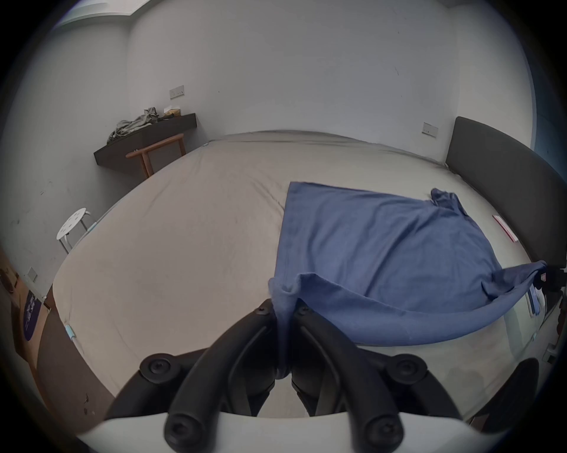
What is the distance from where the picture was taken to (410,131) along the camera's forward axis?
94.9 cm

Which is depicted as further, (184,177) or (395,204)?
(184,177)

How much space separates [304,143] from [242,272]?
0.866 metres

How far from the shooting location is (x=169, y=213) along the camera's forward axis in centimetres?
37.4

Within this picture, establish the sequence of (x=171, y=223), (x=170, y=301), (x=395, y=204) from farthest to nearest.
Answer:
1. (x=395, y=204)
2. (x=171, y=223)
3. (x=170, y=301)

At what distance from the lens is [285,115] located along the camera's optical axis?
1086mm

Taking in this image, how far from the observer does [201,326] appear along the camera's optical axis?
0.182 meters

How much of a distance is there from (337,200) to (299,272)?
0.786ft

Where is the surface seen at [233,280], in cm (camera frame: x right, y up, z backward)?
(-7.7, -8.1, -24.2)

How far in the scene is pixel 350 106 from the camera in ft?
3.140

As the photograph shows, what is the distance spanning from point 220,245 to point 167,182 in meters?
0.445

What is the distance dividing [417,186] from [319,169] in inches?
16.34

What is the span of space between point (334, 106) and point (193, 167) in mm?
1045

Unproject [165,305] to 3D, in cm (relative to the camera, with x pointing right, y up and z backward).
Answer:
(-18.0, -12.0, -19.6)

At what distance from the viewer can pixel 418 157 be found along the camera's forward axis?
965 mm

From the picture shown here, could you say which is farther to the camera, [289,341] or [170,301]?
[170,301]

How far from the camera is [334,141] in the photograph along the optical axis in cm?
96.5

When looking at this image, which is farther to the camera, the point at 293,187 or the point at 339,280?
the point at 293,187

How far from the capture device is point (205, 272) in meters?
0.249

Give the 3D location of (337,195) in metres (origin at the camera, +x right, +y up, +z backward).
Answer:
(0.143, 0.083, -0.427)

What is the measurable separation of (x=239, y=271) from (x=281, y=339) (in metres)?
0.183

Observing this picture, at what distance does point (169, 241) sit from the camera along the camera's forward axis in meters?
0.297

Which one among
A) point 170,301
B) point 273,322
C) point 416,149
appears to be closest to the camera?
point 273,322
